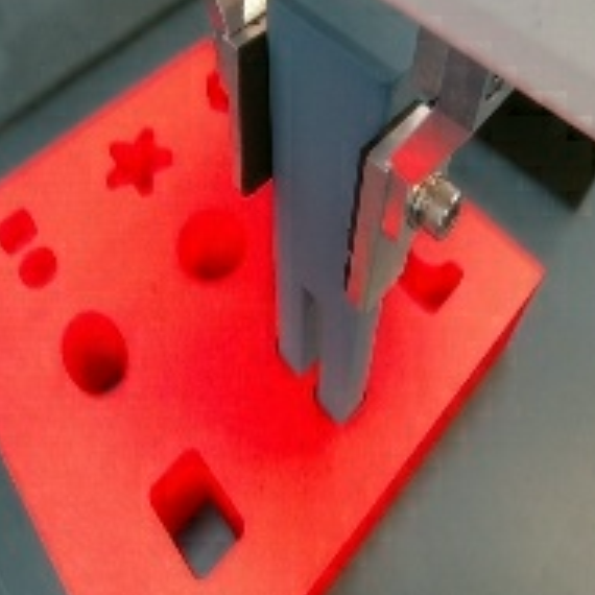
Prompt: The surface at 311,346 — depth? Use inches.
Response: approximately 8.0 inches

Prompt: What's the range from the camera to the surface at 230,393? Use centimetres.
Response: approximately 21.2 centimetres

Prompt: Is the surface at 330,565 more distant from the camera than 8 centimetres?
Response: yes

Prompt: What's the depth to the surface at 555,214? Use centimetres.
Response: approximately 32.9 centimetres

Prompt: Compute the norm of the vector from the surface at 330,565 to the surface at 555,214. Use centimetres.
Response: approximately 24.2 centimetres

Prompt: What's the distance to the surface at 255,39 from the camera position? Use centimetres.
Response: approximately 12.9 centimetres

